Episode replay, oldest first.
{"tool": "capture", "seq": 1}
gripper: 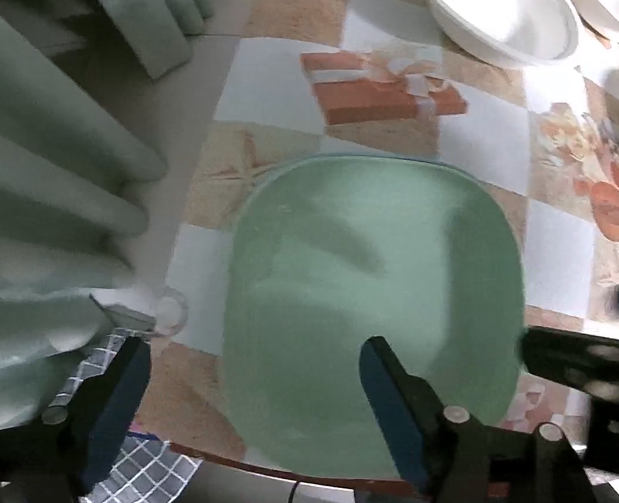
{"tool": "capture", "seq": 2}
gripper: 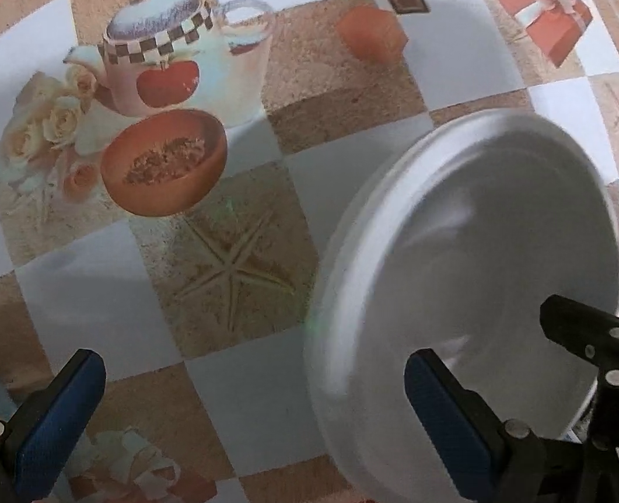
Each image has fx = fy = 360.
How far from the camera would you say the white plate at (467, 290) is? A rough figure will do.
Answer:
The distance from the camera to the white plate at (467, 290) is 16 cm.
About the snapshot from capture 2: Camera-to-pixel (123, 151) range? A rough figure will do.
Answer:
Seen from the camera, pixel (123, 151) lies at a depth of 13 cm.
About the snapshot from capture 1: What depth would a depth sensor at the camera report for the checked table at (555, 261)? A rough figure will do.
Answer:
Seen from the camera, the checked table at (555, 261) lies at a depth of 19 cm.
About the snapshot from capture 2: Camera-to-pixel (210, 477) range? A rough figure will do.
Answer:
The camera's distance to pixel (210, 477) comes out to 15 cm.
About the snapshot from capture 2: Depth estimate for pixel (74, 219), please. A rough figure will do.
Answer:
Seen from the camera, pixel (74, 219) lies at a depth of 13 cm.
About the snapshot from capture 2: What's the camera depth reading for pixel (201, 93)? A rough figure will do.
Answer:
Along the camera's viewing axis, pixel (201, 93) is 13 cm out.
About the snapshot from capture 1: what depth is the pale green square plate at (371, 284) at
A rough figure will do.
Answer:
Measured from the camera, the pale green square plate at (371, 284) is 18 cm away.
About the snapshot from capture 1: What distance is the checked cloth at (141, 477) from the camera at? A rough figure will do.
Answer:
By my estimate, the checked cloth at (141, 477) is 51 cm from the camera.
